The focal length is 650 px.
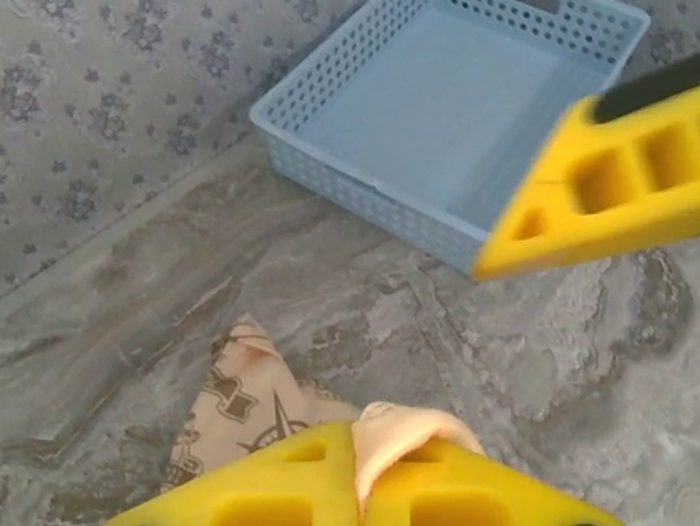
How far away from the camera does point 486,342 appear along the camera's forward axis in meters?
0.537

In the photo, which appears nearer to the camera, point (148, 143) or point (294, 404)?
point (294, 404)

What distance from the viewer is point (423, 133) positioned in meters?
0.655

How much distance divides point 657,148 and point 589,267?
485 millimetres

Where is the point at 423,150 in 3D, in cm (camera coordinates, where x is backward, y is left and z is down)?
(-64.5, -7.3, -11.3)

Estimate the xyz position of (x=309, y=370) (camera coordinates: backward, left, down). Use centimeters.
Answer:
(-53.0, 3.3, 8.5)

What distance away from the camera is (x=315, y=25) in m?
0.666

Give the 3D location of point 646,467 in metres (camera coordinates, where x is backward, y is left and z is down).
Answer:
(-0.480, -0.214, 0.147)

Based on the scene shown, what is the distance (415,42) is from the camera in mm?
727

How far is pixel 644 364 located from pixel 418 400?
0.599 ft

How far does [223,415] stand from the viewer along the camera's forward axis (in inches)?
18.92

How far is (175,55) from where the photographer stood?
22.10 inches

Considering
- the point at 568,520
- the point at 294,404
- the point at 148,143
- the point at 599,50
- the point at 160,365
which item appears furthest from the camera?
the point at 599,50

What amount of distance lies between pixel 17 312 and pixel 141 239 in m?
0.122

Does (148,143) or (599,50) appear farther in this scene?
(599,50)

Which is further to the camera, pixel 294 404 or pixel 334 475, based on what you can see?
pixel 294 404

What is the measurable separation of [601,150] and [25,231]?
22.10 inches

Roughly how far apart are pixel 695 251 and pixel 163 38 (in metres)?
0.502

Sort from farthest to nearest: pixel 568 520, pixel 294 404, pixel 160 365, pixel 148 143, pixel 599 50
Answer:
pixel 599 50, pixel 148 143, pixel 160 365, pixel 294 404, pixel 568 520

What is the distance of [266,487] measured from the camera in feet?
0.241

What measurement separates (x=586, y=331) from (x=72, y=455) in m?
0.415

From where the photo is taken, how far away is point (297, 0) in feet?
2.054

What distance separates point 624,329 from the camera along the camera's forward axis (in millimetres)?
539
